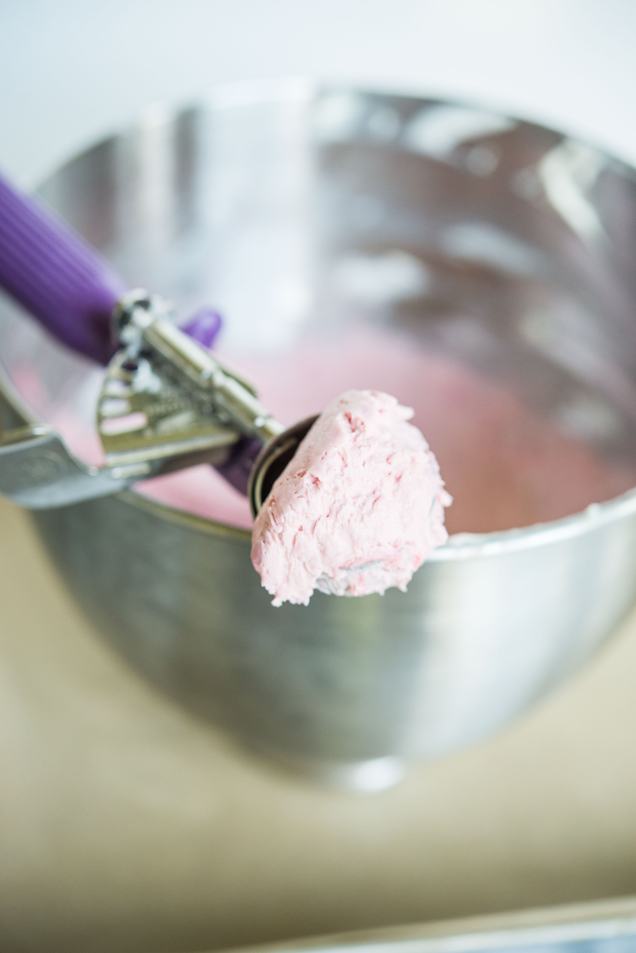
So how far away from us is the pink frosting scoop near 352,505 in this picture, in mm? Roughly is fine. -> approx. 308 millimetres
What's the biggest dimension of the pink frosting scoop near 352,505, in mm? Roughly is fine. -> approx. 53 millimetres
